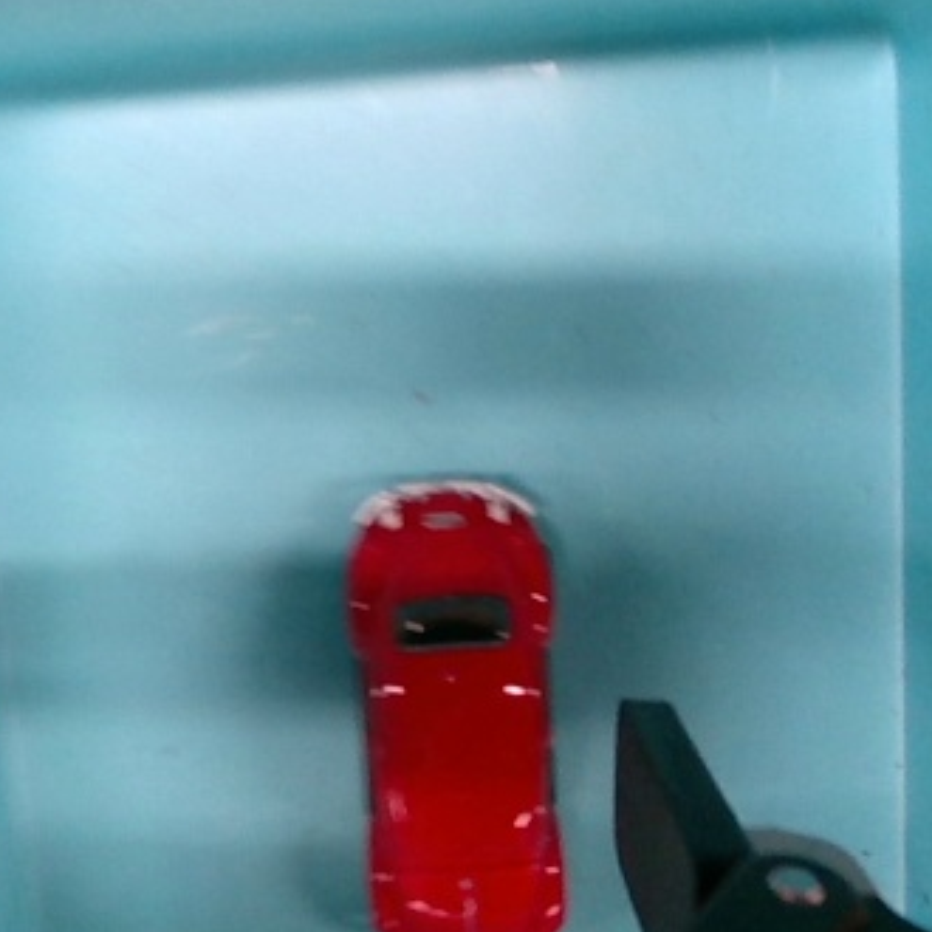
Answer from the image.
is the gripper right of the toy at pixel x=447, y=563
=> No.
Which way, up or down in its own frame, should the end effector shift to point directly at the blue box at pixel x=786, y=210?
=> up
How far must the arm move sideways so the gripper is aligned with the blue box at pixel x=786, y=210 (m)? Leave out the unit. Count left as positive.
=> -0.103
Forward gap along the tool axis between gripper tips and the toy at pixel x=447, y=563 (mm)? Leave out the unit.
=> 68
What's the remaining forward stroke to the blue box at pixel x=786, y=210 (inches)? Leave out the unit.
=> 3.4
